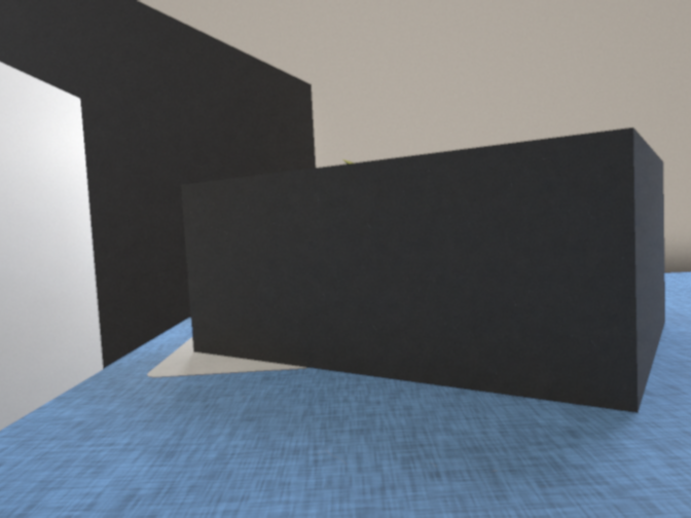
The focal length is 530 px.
Which one's further back, the spot at pixel column 442, row 375 or the spot at pixel column 176, row 355?
Answer: Farther: the spot at pixel column 176, row 355
Which one's further back, the spot at pixel column 436, row 264 or the spot at pixel column 2, row 497?
Answer: Farther: the spot at pixel column 436, row 264
Which one's further back, the spot at pixel column 562, row 167 or the spot at pixel column 391, row 261?
Answer: Farther: the spot at pixel column 391, row 261
How far off is the spot at pixel column 436, row 264 from the spot at pixel column 176, row 355?
Answer: About 0.294 metres.
What's the camera's distance to the spot at pixel column 500, row 333?
Answer: About 0.360 metres.
Straight-line distance, the spot at pixel column 442, row 375 to the spot at pixel column 500, row 333?
Answer: About 0.056 metres.
